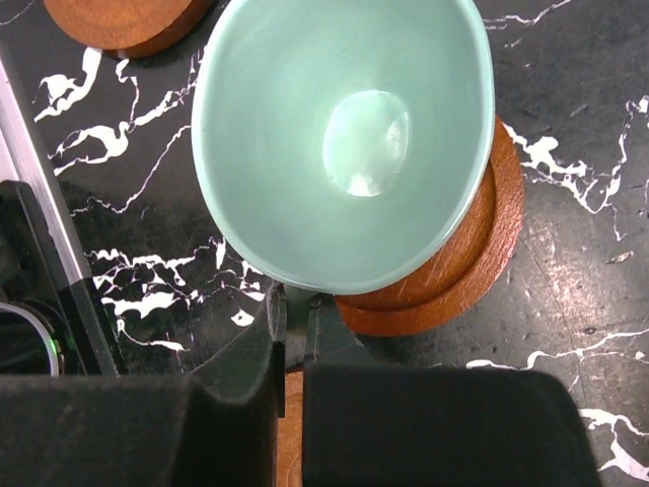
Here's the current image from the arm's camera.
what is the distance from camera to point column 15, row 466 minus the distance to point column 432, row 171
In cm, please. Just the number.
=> -11.1
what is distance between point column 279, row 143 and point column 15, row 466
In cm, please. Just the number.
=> 13.7
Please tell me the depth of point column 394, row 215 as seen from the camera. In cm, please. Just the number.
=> 15.1
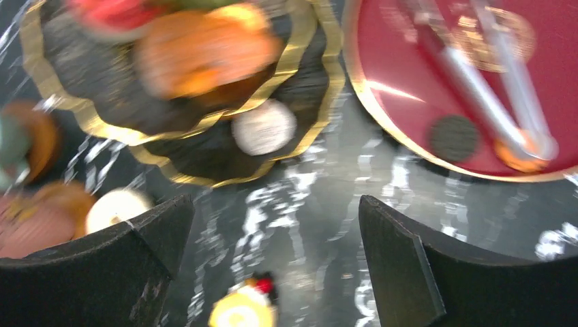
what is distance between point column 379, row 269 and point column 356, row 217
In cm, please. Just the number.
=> 19.5
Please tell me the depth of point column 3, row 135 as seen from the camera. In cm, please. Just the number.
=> 33.3
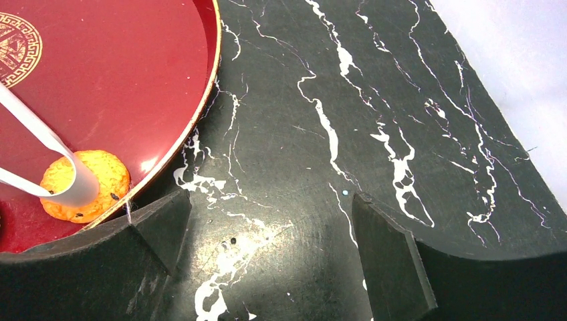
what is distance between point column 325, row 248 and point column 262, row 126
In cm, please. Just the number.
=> 8.8
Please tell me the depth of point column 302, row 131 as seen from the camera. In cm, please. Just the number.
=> 19.8
